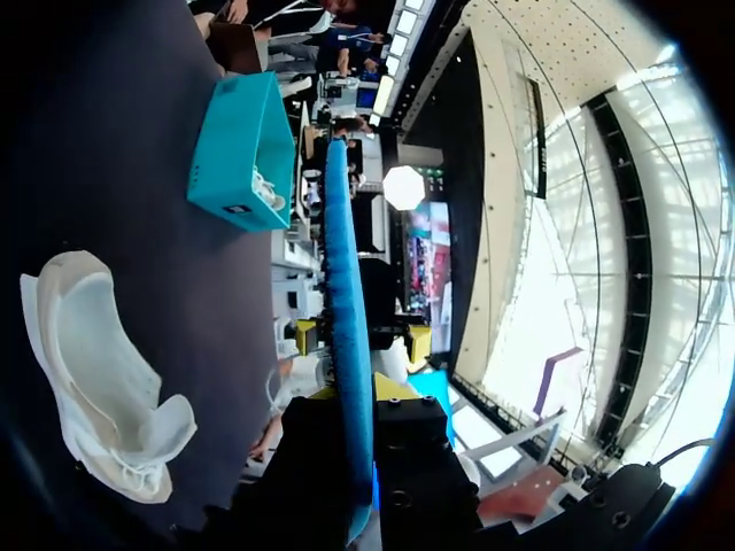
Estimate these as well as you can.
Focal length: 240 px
Estimate depth: the point at (538, 119).
11.4 feet from the camera.
Of the two, the point at (309, 187) and the point at (332, 85), which is closest to the camera?
I'd say the point at (309, 187).
Along the viewing direction, how far away is the point at (454, 177)?
It's 18.8 feet away.
Q: distance between the point at (501, 367) and the point at (332, 85)?
Best guess: 25.4 feet.
Say which is nearer to the lens: the point at (510, 440) or the point at (299, 255).
The point at (510, 440), by the look of it.
From where this photo was taken, how far away is the point at (501, 367)?
Somewhere near 15.9 feet.
